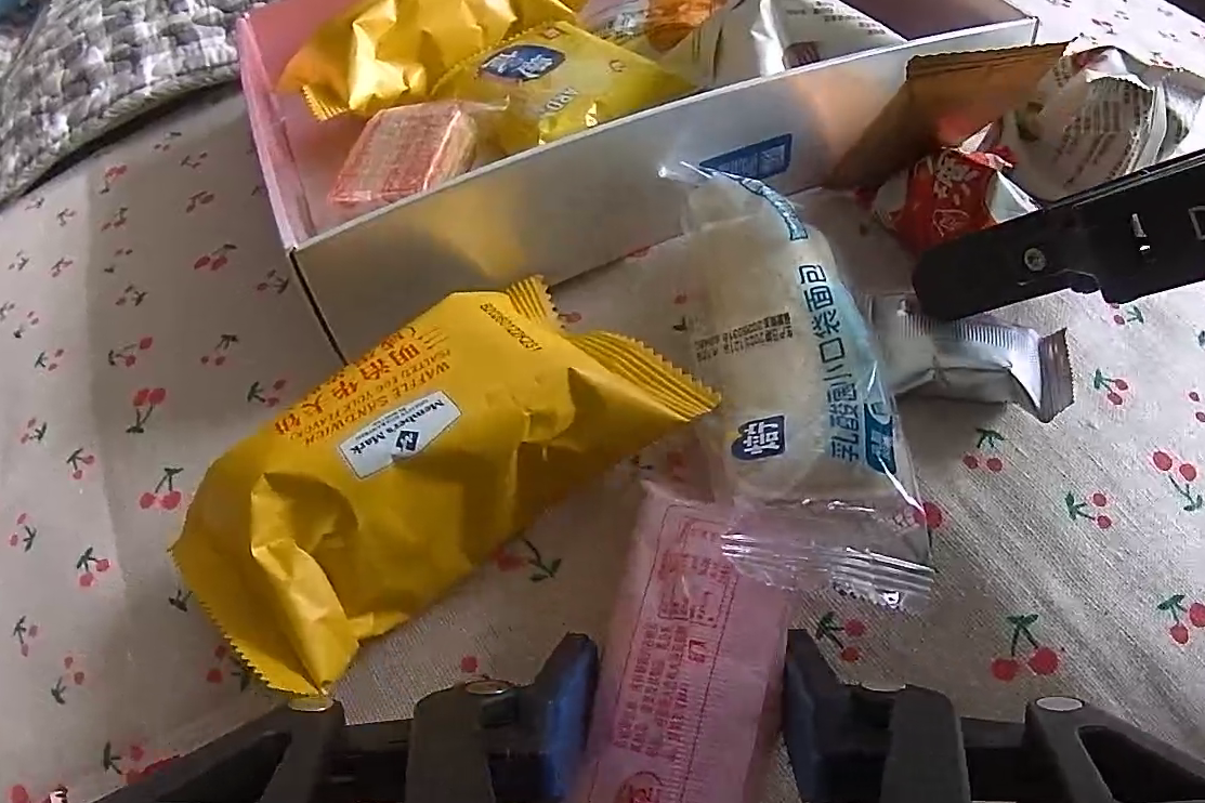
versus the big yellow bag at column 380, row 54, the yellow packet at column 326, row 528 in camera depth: closer
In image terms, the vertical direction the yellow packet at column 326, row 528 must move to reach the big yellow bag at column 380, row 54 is up.
